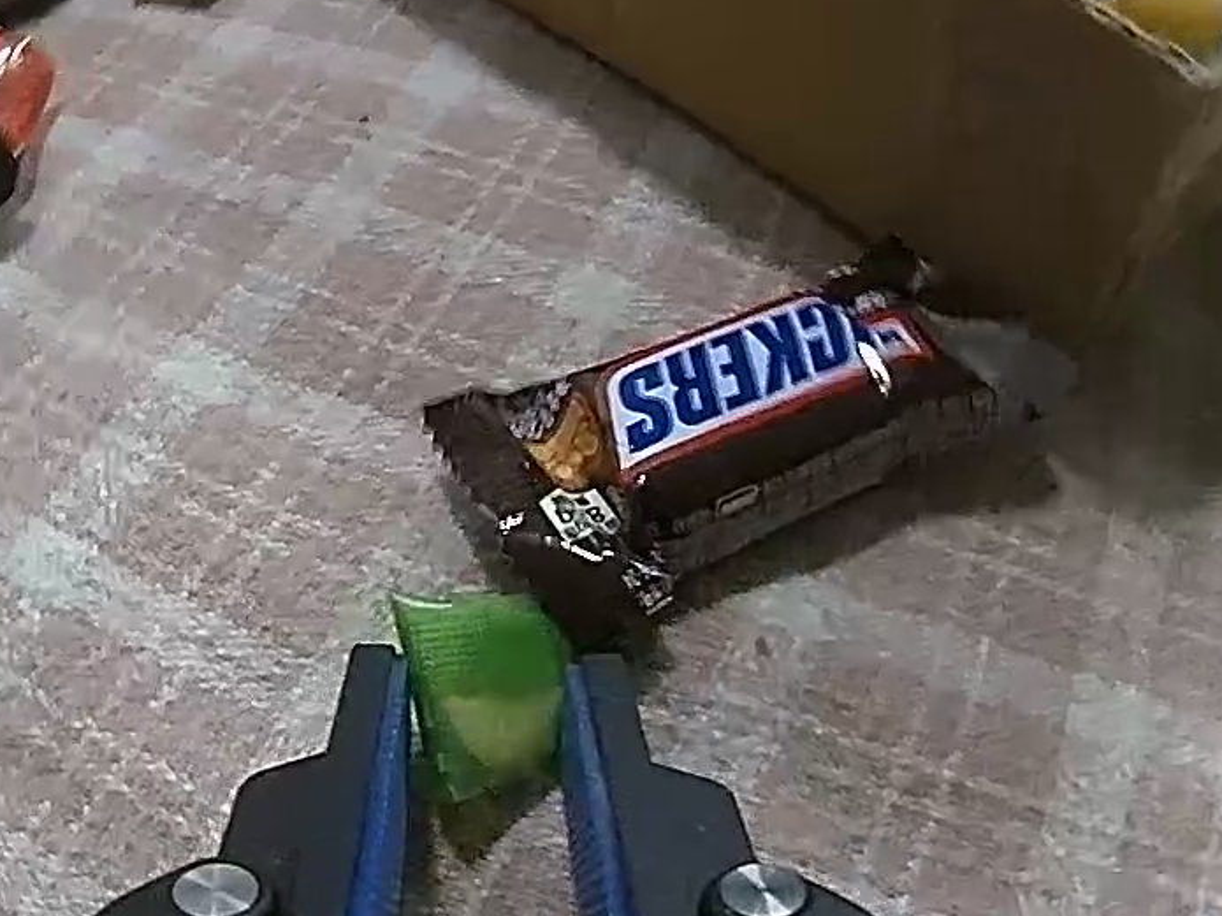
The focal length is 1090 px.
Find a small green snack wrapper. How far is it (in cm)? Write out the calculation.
Location: (489, 660)
Opposite edges: (472, 595), (514, 786)
Apparent size = √((514 - 472)² + (786 - 595)²) = 196 px
Real size ≈ 2.4 cm
Depth = focal length · real size / apparent size = 1090 · 2.4 / 196 = 13.3 cm
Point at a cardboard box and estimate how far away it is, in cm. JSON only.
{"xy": [950, 104], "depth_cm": 13.8}
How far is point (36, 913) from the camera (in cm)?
11.8
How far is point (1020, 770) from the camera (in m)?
0.121
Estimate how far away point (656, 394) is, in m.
0.138
